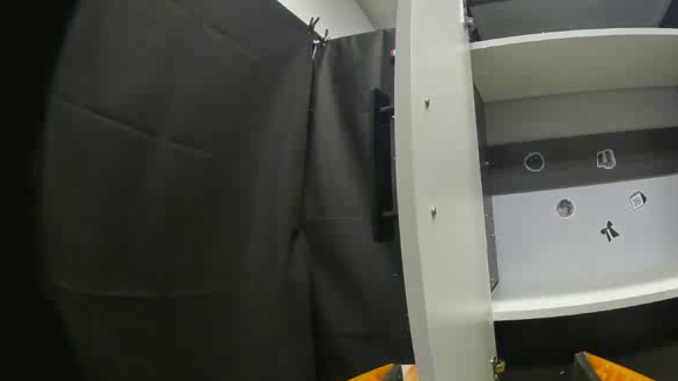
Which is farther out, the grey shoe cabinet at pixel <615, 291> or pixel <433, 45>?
the grey shoe cabinet at pixel <615, 291>

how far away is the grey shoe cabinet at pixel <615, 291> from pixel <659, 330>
33.3 centimetres

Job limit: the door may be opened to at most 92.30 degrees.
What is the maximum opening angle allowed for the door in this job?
92.30 degrees

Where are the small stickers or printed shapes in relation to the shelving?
They are on the back and lower surfaces inside the open compartment on the right.

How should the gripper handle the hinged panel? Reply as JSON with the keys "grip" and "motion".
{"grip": "hold the handle or the free edge firmly but gently", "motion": "swing it slowly along the arc of its hinge without forcing it"}

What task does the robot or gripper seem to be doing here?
It seems to be opening or closing the door of a piece of furniture.

